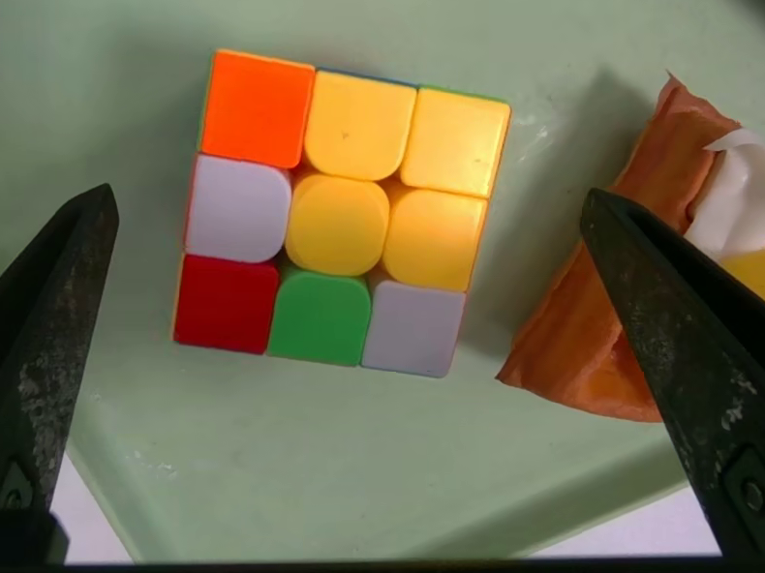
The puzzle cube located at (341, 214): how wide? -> 0.055 meters
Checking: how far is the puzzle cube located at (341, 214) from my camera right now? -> 0.116 meters
